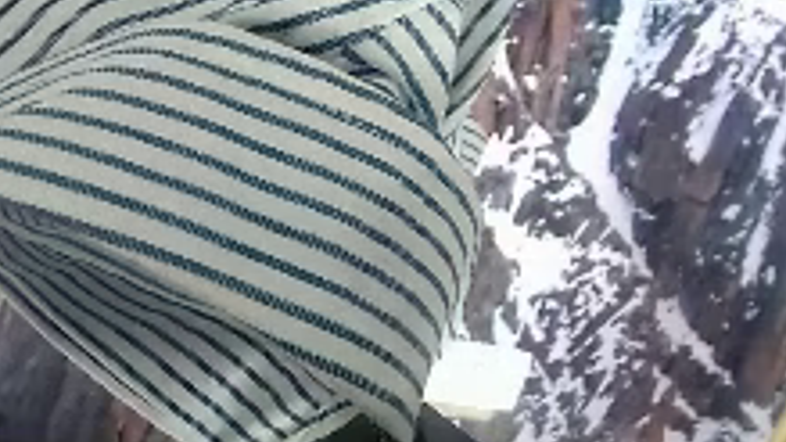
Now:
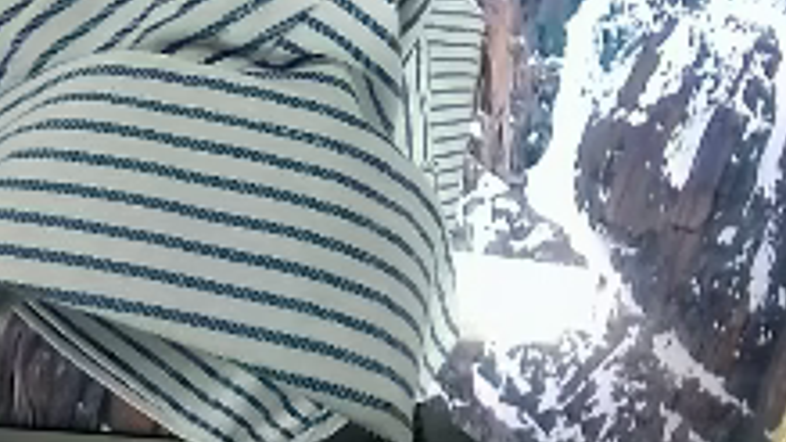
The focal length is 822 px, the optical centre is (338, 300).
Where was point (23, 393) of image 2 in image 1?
[58, 421]
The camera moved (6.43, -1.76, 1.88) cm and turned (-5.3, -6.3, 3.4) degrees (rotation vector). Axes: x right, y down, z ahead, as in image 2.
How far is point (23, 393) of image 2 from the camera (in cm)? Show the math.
Same point in image 1: (58, 421)
Lens distortion: small
Corrected for the turn = (58, 421) rotated by (5.3, 6.3, -3.4) degrees = (163, 355)
Disparity in x = 163 − 23 = 140 px
Pixels from centre = 163 − 338 = -175 px
Depth = (focal length × move right − pixels from centre × move ahead) ÷ disparity = (822 × 6.43 − (-175) × 1.88) ÷ 140 = (5285.46 − (-329)) ÷ 140 = 5614.46 ÷ 140 = 40.1 cm
